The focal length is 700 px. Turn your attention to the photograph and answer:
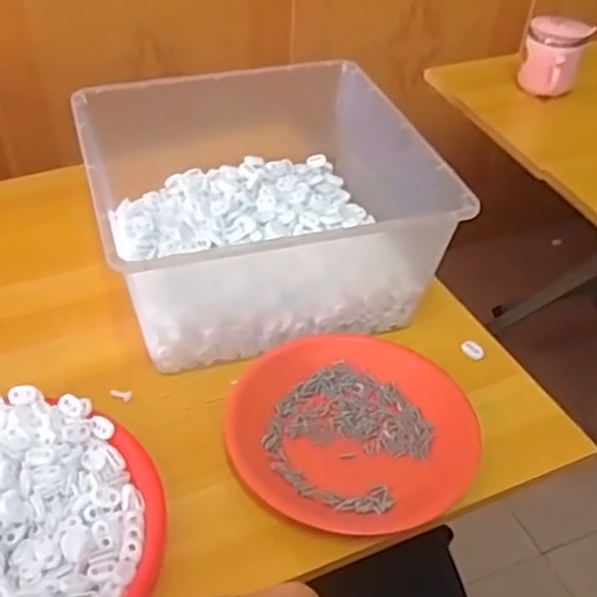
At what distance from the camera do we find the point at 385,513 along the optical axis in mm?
512

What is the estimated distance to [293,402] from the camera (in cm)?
59.0

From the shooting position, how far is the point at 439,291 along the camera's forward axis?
0.70 metres

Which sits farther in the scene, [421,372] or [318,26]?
[318,26]

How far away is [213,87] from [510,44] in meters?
0.68

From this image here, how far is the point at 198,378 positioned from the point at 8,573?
0.22 meters

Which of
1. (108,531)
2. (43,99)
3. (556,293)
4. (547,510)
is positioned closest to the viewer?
(108,531)

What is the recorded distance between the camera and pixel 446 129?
4.022ft

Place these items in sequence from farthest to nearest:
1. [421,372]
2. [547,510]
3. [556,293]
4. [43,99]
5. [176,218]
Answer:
[556,293]
[547,510]
[43,99]
[176,218]
[421,372]

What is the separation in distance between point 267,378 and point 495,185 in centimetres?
75.7

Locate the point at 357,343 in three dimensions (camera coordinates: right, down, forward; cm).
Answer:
(5.1, 4.2, 62.7)

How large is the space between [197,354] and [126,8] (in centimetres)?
57.0

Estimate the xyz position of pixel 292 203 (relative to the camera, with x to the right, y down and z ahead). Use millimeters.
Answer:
(-7, -97, 744)

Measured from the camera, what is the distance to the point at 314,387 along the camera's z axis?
60.3 cm

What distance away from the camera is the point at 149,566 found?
1.525ft

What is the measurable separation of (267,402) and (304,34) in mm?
687

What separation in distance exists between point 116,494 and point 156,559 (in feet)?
0.20

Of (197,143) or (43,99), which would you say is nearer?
(197,143)

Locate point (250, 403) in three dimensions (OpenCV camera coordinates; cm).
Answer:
(-4.0, 8.7, 56.8)

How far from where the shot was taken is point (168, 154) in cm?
76.1

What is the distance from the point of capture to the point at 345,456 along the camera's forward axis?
55.7cm

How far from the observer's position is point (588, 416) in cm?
124.6

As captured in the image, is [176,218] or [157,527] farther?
[176,218]
